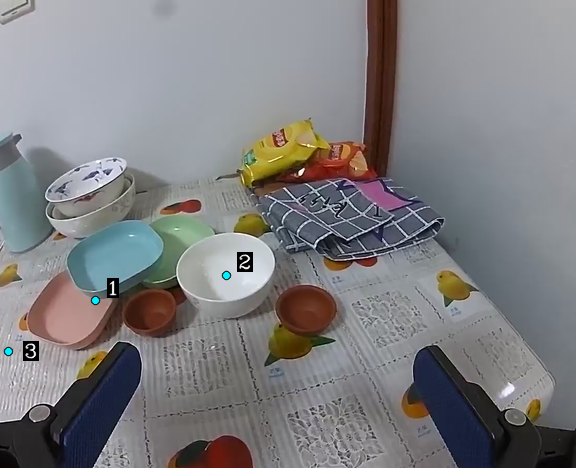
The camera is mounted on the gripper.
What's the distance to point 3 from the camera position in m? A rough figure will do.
0.31
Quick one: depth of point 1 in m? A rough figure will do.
0.38
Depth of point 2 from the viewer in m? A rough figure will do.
0.43
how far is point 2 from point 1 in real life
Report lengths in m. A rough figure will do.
0.19
